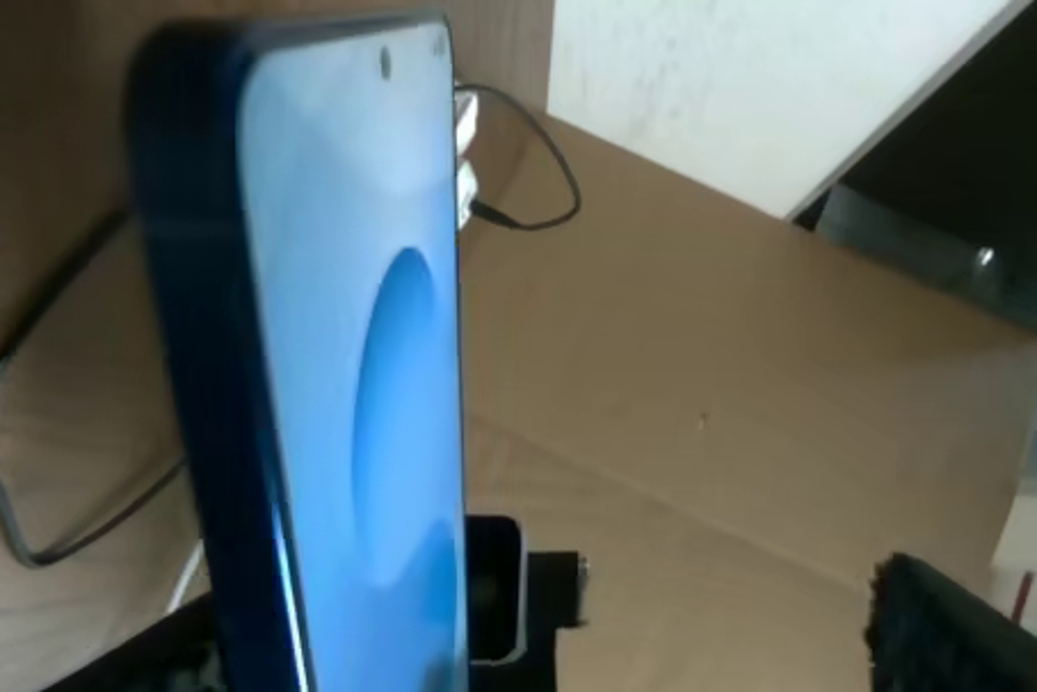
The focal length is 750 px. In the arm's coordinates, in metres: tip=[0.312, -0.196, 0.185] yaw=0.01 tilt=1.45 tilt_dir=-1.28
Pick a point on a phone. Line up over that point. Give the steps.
Phone: at (348, 375)
Where the gripper would land: (381, 500)
Offset right in the image ≈ 0.019 m, ignoring height (the point only appears left of the landing spot because of the viewpoint)
Offset up in the image ≈ 0.018 m
Image right, in the arm's axes = (cos(yaw), sin(yaw)) = (cos(0.01), sin(0.01)) = (1.000, 0.010)
Image up, in the arm's axes = (-sin(yaw), cos(yaw)) = (-0.010, 1.000)
Move = offset right · image right + offset up · image up = 0.019 · (1.000, 0.010) + 0.018 · (-0.010, 1.000) = (0.019, 0.018) m
New position = tip + move = (0.312, -0.196) + (0.019, 0.018) = (0.331, -0.178) m
Length of the move = √(0.019² + 0.018²) = 0.026 m
Already lined up (within 0.02 m)? 0.026 ≥ 0.02, so no
